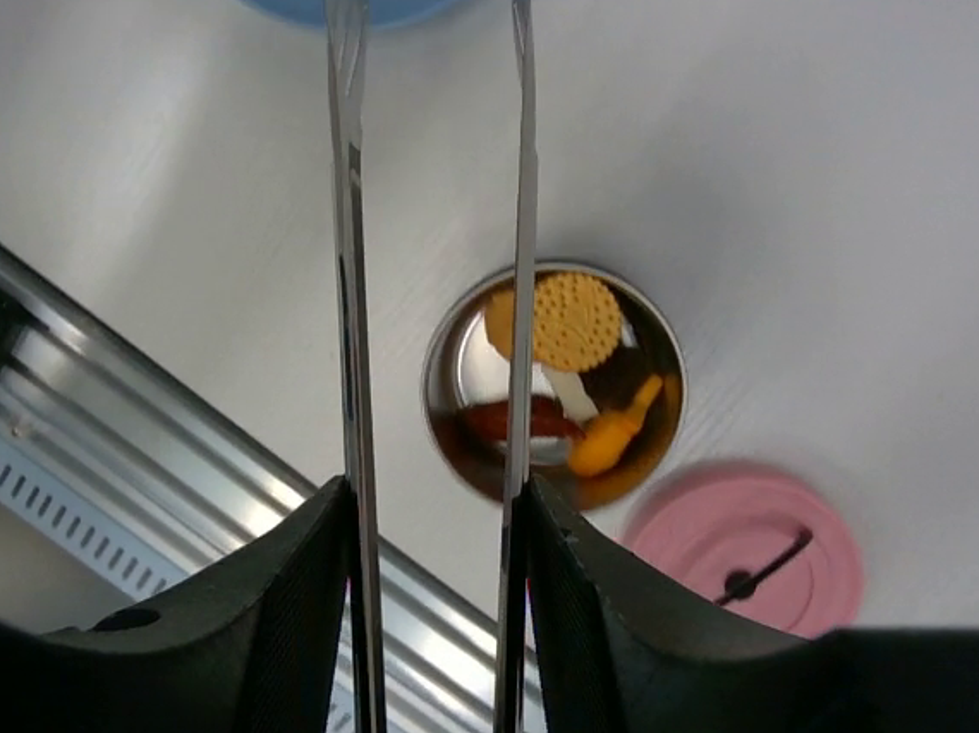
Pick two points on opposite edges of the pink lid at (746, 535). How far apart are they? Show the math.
Physical size ≈ 11.6 cm
Opposite edges: (665, 493), (861, 595)
Size in pixels = √((861 − 665)² + (595 − 493)²) = 221 px
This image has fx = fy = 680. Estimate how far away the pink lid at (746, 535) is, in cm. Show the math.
Depth = focal length × physical size ÷ size in pixels = 680 × 11.6 ÷ 221 = 35.7 cm
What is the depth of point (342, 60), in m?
0.34
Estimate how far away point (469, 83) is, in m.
0.33
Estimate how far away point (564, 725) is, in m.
0.09
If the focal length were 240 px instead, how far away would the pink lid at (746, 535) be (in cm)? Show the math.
Depth = focal length × physical size ÷ size in pixels = 240 × 11.6 ÷ 221 = 12.6 cm
